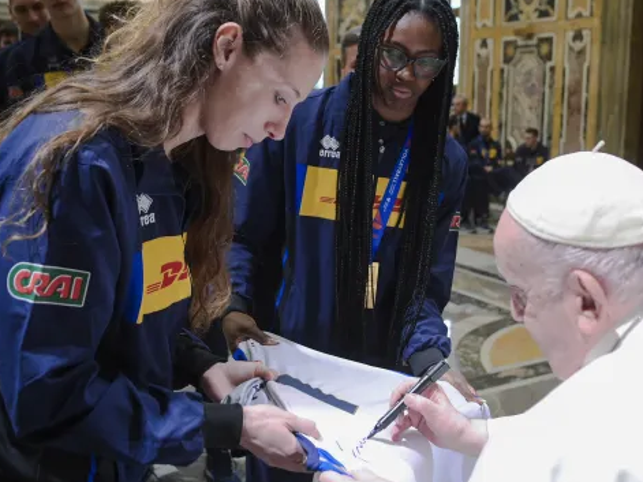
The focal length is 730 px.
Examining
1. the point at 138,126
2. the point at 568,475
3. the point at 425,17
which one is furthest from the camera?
the point at 425,17

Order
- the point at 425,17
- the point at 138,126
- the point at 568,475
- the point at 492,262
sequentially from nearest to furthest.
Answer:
the point at 568,475, the point at 138,126, the point at 425,17, the point at 492,262

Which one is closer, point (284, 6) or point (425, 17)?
point (284, 6)

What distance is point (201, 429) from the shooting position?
117 cm

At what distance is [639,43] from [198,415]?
8266 mm

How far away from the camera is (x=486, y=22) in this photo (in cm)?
992

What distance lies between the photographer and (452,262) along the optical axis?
2.00 m

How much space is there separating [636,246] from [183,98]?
0.72 m

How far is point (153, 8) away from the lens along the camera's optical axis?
1.21 m

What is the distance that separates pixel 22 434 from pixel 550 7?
9.04m

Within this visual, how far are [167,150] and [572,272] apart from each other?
667 millimetres

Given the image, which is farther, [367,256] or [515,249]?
[367,256]

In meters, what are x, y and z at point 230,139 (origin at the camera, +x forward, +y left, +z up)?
(1.26, 0.16, 0.17)

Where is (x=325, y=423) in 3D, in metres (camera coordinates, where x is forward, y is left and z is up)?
(1.47, -0.01, -0.37)

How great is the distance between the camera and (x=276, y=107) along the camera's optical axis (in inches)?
48.9

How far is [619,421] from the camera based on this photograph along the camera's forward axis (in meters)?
0.88

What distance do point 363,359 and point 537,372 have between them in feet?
7.63

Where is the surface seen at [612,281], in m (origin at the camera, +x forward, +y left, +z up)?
(1.04, -0.43, -0.06)

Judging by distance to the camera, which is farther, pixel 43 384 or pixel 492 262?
pixel 492 262

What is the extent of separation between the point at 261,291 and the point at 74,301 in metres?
1.10

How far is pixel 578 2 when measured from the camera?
27.7 feet

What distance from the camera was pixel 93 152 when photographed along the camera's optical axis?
103cm

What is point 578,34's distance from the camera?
8506 millimetres
